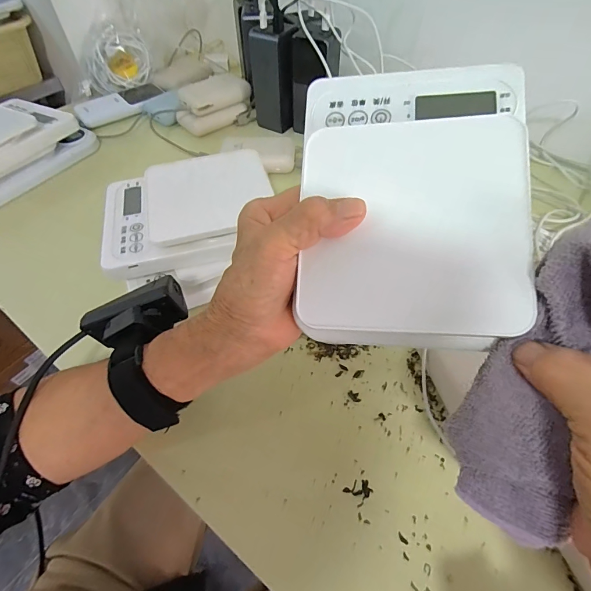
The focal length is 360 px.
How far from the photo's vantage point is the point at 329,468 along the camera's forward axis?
0.896 ft

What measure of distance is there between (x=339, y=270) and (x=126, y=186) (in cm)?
30.7

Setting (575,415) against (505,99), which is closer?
(575,415)

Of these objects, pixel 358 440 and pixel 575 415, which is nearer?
pixel 575 415

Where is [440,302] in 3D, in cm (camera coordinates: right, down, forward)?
(7.7, 0.4, 19.5)

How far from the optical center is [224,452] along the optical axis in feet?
0.932

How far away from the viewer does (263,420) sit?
29.9cm

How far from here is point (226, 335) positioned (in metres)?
0.218

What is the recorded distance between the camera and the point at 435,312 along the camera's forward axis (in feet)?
0.638

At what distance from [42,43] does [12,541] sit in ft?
3.672

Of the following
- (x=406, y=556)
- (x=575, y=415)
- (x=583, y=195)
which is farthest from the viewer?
(x=583, y=195)

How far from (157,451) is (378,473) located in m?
0.169

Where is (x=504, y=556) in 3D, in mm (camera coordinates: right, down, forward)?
(136, 170, 237)

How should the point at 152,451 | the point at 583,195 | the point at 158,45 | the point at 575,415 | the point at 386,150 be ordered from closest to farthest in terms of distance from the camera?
the point at 575,415 → the point at 386,150 → the point at 152,451 → the point at 583,195 → the point at 158,45

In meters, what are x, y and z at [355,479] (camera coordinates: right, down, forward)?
(0.044, 0.134, 0.267)

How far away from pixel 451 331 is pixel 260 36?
48.2cm

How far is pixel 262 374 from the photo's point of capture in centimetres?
32.1

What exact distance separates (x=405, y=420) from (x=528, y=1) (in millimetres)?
687

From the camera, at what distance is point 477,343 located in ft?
0.672

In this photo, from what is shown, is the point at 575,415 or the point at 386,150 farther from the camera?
the point at 386,150

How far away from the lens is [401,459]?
0.905 ft

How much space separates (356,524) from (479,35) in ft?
2.348

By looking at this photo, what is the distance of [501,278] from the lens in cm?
19.1
